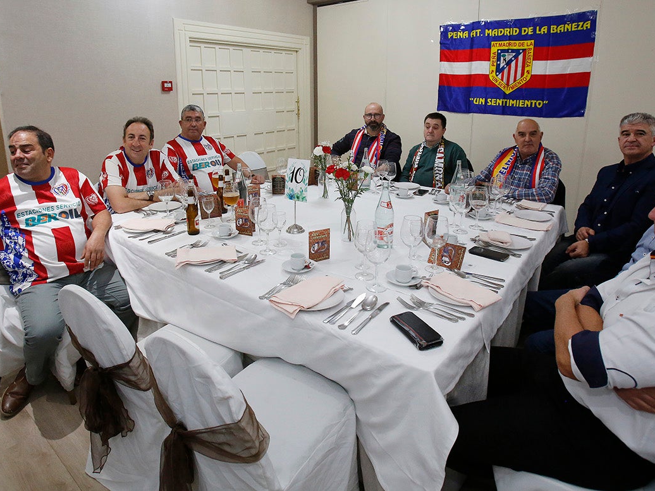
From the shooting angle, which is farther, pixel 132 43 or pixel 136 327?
pixel 132 43

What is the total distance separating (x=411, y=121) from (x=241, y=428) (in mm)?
4812

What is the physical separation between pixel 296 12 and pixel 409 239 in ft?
16.0

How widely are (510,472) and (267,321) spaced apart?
908mm

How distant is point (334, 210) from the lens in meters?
2.73

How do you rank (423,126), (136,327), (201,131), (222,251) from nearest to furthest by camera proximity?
(222,251), (136,327), (201,131), (423,126)

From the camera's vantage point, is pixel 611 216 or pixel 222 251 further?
pixel 611 216

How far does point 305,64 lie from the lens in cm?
598

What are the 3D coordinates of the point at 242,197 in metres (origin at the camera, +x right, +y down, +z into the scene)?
(-0.52, -0.29, 2.75)

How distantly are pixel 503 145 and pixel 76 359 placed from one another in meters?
4.27

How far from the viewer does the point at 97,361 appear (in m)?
1.42

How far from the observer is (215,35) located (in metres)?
4.79

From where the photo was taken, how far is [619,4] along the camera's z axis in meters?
3.80

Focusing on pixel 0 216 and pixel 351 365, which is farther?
pixel 0 216

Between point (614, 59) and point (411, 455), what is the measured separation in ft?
13.6

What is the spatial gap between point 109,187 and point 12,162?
608 mm

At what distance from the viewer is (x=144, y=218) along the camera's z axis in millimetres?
2474

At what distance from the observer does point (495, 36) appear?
14.8 ft

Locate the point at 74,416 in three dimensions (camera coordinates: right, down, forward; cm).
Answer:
(-122, 83, 219)

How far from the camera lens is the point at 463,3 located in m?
4.61

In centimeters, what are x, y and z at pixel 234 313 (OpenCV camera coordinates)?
(-36, 26, 173)

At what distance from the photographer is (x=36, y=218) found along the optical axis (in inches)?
90.1

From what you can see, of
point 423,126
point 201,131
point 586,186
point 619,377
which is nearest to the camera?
point 619,377
